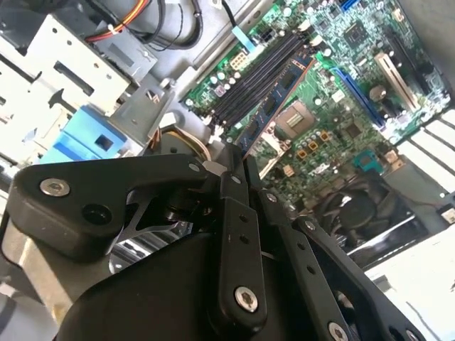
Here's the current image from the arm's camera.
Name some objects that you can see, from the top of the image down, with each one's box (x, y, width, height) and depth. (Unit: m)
green motherboard: [183, 0, 267, 211], 0.342 m
multicolored wire bundle: [85, 0, 64, 43], 0.257 m
black cooling fan: [314, 172, 98, 79], 0.316 m

